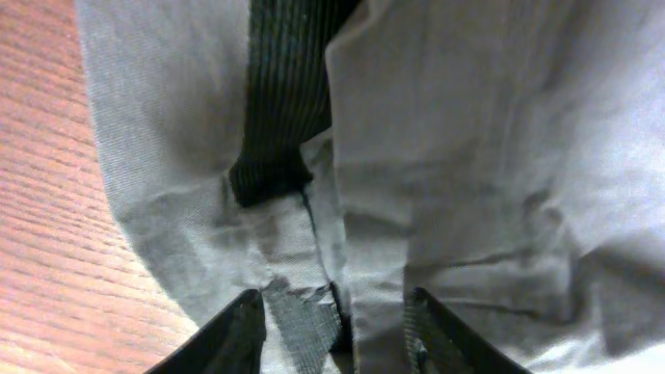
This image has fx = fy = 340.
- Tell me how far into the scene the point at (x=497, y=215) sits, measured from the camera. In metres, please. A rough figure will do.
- 0.10 m
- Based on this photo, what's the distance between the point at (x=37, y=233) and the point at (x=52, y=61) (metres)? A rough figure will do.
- 0.06 m
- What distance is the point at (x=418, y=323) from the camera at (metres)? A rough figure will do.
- 0.08 m
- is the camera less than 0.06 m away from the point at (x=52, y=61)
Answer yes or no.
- no
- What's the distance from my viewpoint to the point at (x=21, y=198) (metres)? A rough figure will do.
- 0.10 m
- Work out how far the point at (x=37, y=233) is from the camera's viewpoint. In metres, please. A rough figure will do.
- 0.11 m
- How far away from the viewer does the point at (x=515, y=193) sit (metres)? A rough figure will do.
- 0.10 m
